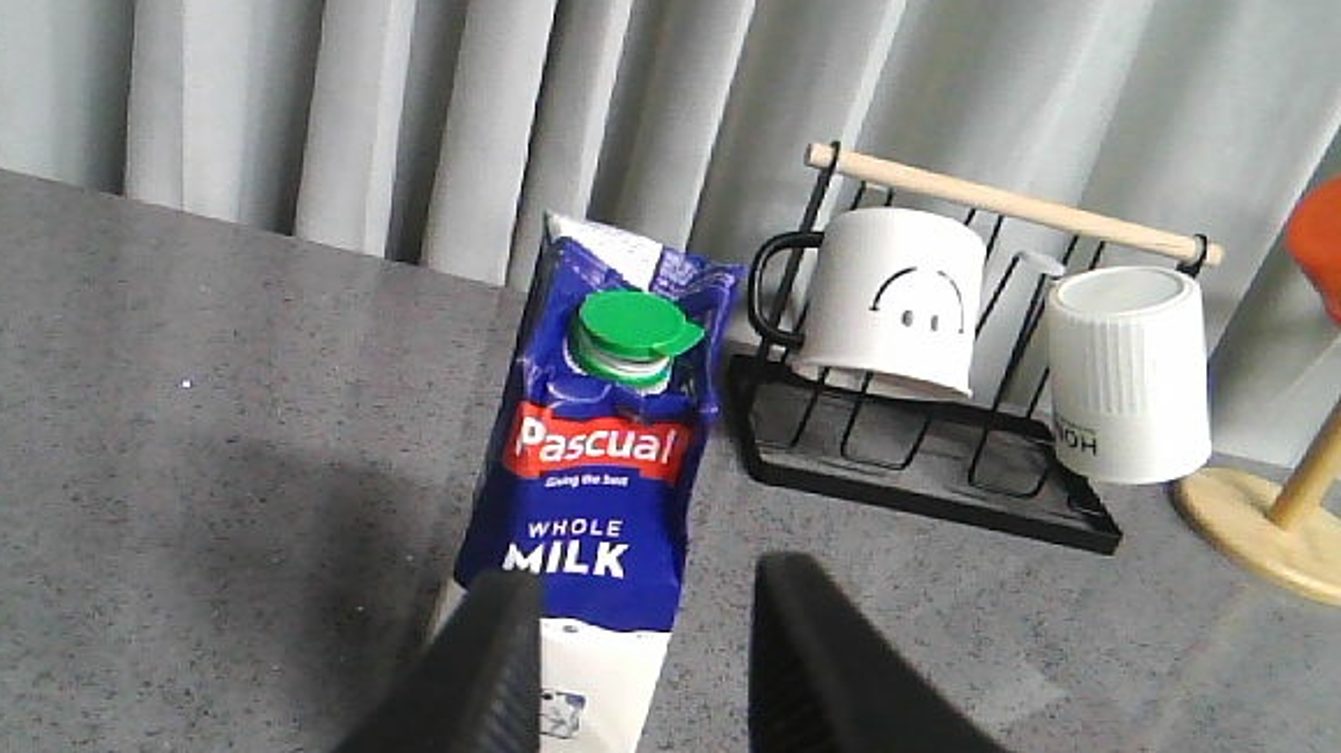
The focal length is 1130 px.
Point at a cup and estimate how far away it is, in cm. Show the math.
Position in the image: (1129, 385)
Opposite edges: (1120, 267), (1135, 481)
Size in the image = √((1135 − 1120)² + (481 − 267)²) = 215 px
Actual size ≈ 11.8 cm
Distance from the camera = focal length × actual size / size in the image = 1130 × 11.8 / 215 = 62.0 cm
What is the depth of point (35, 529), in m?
0.454
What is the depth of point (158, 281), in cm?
64.6
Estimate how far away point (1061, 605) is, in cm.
61.6
